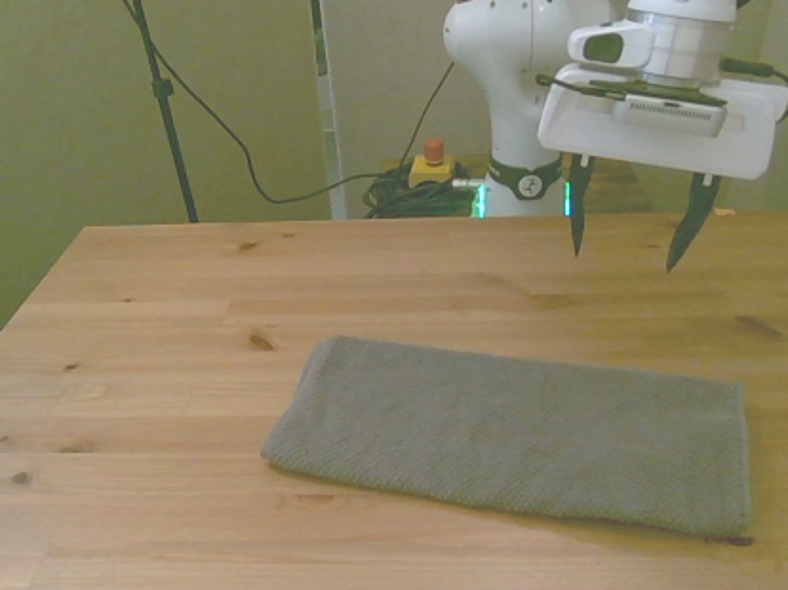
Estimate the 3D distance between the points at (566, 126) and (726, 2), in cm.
15.6
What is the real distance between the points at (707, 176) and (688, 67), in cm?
10.7
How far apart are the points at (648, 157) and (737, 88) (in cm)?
8.9
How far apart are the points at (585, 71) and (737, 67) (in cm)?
12.6
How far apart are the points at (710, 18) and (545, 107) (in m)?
0.147
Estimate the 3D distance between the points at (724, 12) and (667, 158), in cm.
12.6
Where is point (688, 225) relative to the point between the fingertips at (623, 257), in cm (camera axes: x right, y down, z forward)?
4.9, -2.9, -3.5
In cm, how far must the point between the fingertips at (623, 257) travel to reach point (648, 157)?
10.6
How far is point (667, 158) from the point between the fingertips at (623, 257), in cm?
10.8
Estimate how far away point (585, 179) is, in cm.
68.5
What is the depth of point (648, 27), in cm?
60.2
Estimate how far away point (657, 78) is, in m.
0.611
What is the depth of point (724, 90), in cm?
62.6
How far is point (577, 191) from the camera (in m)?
0.691
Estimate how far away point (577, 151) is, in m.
0.670
